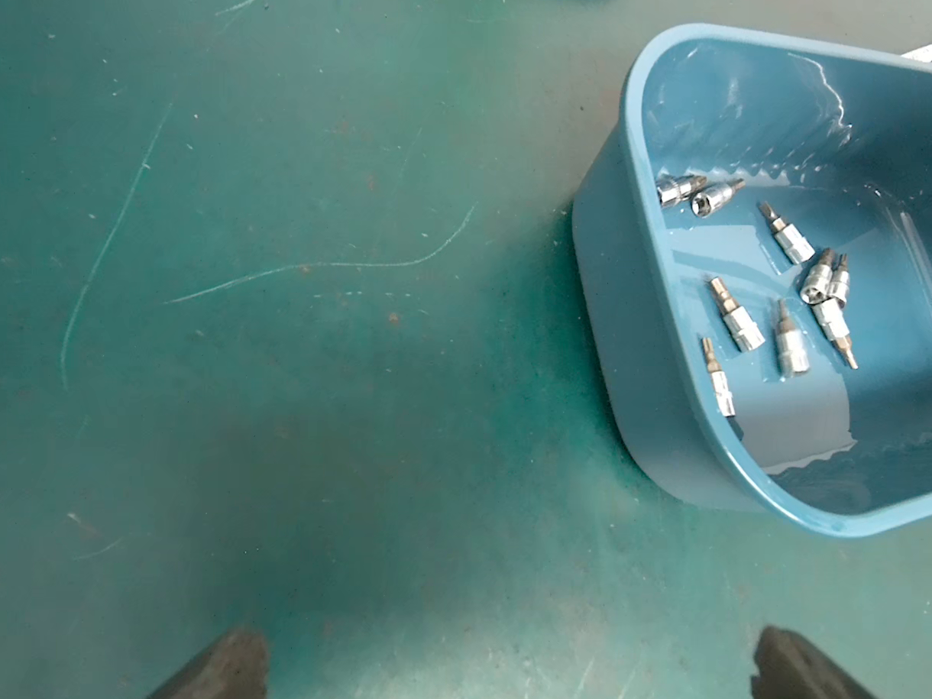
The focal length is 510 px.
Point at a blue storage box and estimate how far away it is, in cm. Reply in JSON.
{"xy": [884, 150], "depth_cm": 26.2}
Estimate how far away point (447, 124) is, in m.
0.206
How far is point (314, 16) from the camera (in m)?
0.198
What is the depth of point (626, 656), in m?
0.177
